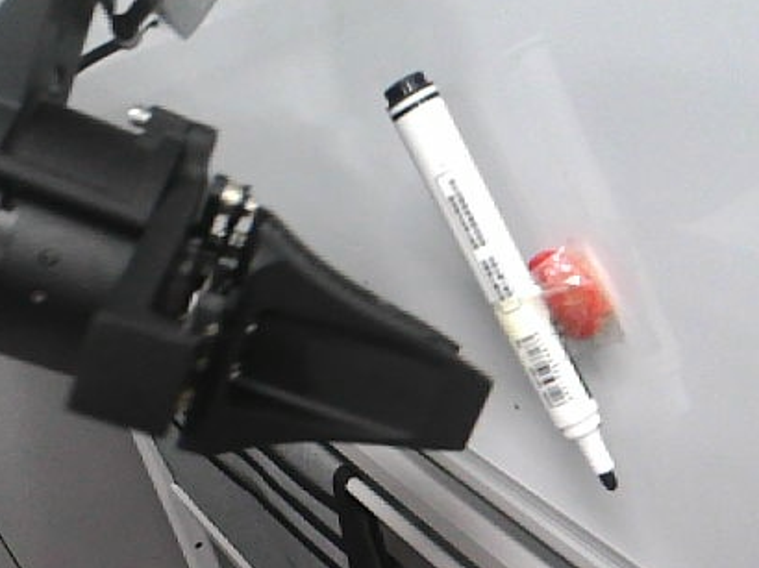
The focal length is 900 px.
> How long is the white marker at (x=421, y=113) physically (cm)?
13.7 centimetres
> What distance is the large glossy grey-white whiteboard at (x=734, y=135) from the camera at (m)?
0.211 metres
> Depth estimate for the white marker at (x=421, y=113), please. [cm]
26.0 centimetres
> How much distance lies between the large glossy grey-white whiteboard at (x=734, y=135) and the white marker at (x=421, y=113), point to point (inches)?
3.4 inches
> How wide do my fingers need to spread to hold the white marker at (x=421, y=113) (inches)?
0.6 inches
